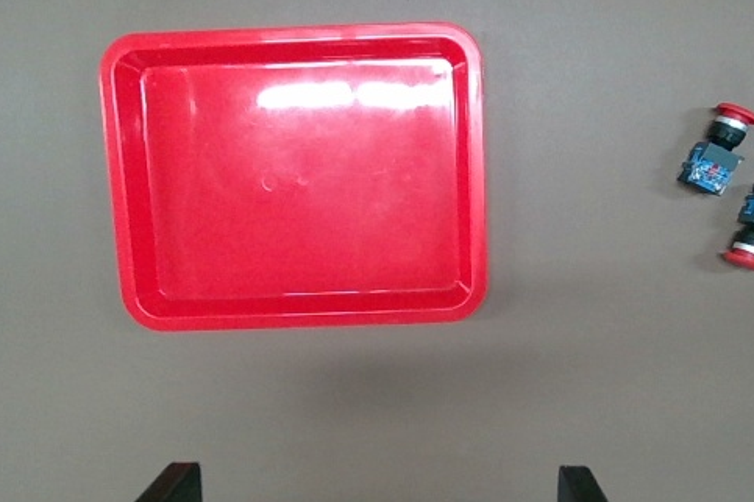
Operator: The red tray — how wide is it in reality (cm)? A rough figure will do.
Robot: around 33 cm
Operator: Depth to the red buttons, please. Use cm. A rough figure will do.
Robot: around 53 cm
